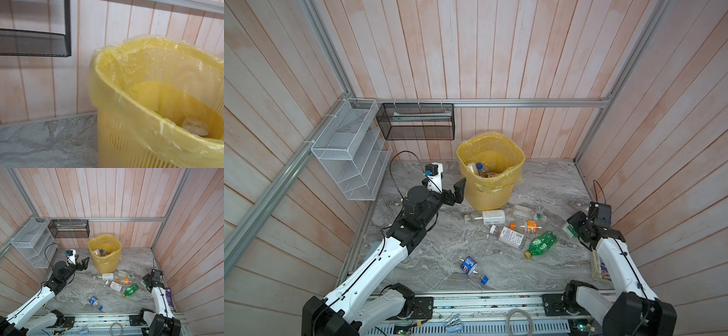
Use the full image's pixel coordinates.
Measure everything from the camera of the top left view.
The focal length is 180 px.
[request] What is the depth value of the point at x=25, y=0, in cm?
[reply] The depth is 43.9 cm.
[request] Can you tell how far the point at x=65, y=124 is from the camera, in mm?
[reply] Around 566 mm.
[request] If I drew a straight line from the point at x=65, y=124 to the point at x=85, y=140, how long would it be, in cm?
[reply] The distance is about 8.1 cm.
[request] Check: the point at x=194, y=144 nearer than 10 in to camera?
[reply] Yes.
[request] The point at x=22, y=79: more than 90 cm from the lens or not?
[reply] No.
